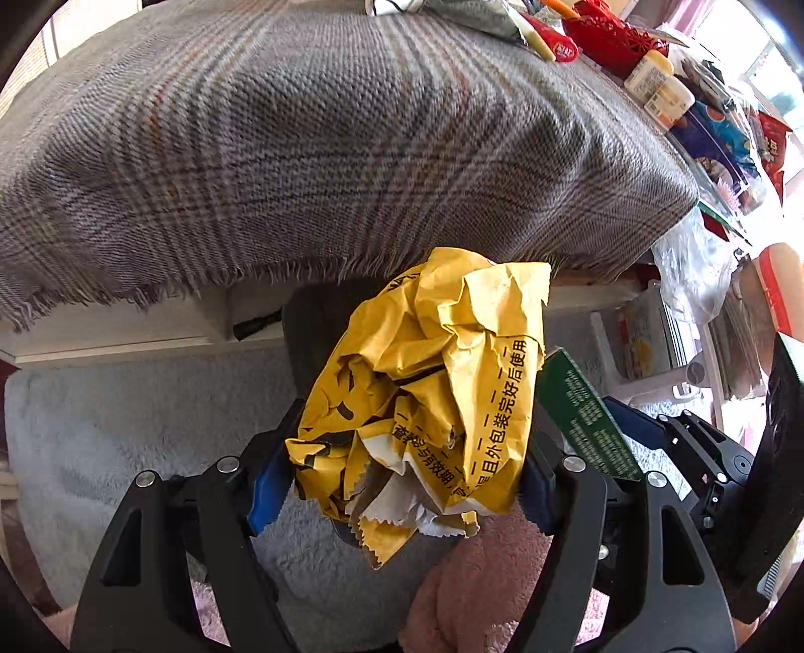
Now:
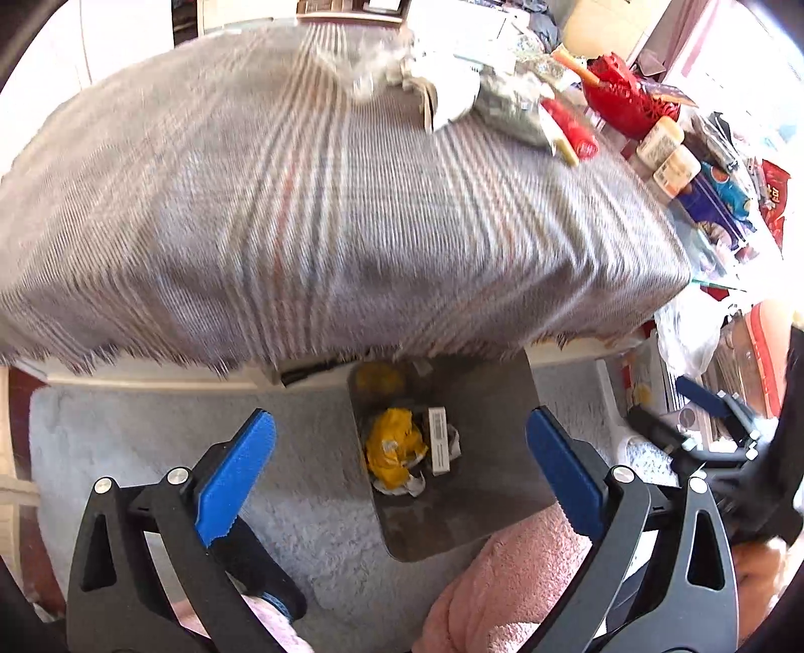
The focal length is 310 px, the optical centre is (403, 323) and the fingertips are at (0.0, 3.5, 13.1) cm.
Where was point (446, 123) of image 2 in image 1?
[392, 10]
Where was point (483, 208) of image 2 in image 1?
[427, 56]
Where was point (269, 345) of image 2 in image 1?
[180, 259]
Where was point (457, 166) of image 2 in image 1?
[398, 32]
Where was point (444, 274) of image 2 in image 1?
[368, 117]
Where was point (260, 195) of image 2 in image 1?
[160, 69]
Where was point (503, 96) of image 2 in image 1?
out of view
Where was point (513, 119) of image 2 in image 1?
[473, 10]
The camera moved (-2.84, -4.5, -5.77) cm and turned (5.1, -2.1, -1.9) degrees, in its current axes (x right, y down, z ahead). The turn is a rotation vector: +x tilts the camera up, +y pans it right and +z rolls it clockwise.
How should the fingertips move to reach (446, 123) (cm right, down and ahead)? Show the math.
In image 1: (392, 10)
Lens distortion: too large to triangulate
Depth by eye ≈ 20.9 cm
Right of the camera ≈ 3.4 cm
Down from the camera ≈ -16.1 cm
Offset = (right, down, depth) - fingertips = (3.4, -16.1, 20.9) - (0.0, 3.5, 13.1) = (3.4, -19.6, 7.8) cm
If I closed now, would that point be between the fingertips? no
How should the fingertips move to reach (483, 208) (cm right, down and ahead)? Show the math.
In image 1: (427, 56)
Lens distortion: too large to triangulate
Depth by eye ≈ 17.0 cm
Right of the camera ≈ 4.8 cm
Down from the camera ≈ -6.8 cm
Offset = (right, down, depth) - fingertips = (4.8, -6.8, 17.0) - (0.0, 3.5, 13.1) = (4.8, -10.3, 3.9) cm
If I closed now, would that point be between the fingertips? no
